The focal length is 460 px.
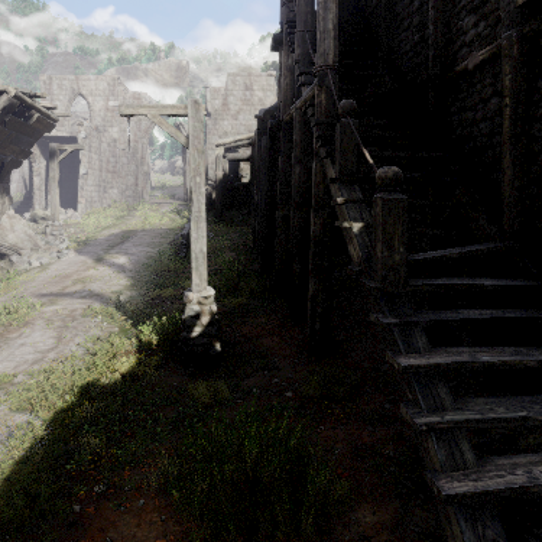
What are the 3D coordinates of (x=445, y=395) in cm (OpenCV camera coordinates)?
(163, 110, 455)

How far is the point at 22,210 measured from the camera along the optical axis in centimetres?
3695

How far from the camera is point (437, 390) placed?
457 centimetres

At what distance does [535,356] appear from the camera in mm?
4778

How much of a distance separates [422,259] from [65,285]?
11.8 m

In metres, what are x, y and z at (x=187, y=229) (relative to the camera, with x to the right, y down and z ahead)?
(-3.75, -2.03, 20.73)

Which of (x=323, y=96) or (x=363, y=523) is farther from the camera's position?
(x=323, y=96)

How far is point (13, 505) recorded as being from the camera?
509 cm

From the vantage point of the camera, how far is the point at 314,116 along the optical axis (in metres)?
8.62

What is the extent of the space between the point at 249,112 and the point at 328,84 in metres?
31.5

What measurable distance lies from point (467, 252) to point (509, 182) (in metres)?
1.16

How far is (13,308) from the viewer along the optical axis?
37.2ft

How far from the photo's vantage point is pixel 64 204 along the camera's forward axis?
3675cm

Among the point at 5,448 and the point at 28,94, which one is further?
the point at 28,94

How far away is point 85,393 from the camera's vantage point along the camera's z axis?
297 inches

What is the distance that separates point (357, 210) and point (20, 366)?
6362 mm

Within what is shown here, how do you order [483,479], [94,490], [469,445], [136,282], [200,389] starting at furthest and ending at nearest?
[136,282] → [200,389] → [94,490] → [469,445] → [483,479]

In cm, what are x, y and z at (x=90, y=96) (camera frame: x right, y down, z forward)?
(-1460, -1429, 3553)

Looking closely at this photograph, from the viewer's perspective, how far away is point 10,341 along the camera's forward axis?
9649 mm

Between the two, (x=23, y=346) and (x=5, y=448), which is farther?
(x=23, y=346)

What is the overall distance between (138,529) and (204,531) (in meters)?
0.81

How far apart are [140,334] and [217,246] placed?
35.4 ft

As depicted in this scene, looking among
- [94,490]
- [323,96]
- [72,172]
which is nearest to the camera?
[94,490]
